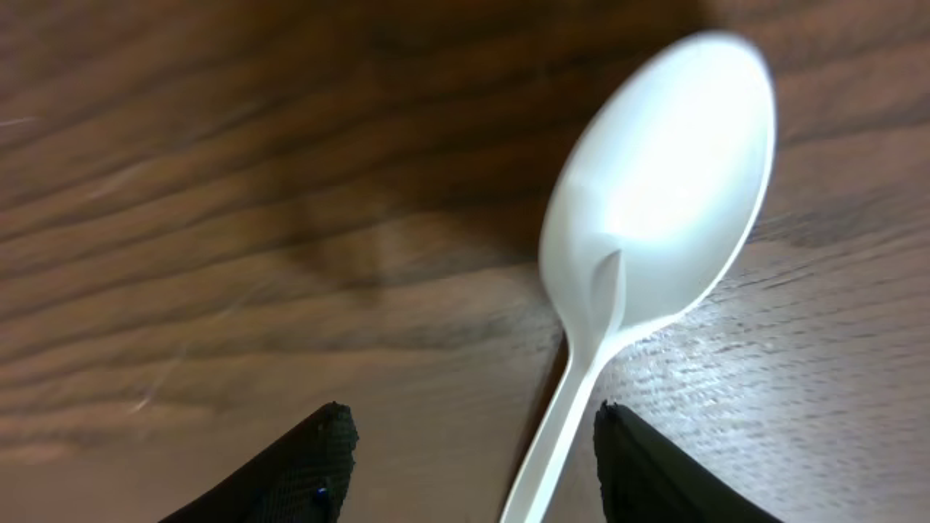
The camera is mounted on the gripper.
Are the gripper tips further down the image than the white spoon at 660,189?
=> yes
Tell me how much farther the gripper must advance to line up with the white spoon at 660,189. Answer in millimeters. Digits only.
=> 19
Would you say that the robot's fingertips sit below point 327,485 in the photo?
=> no
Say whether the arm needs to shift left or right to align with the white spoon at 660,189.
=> right
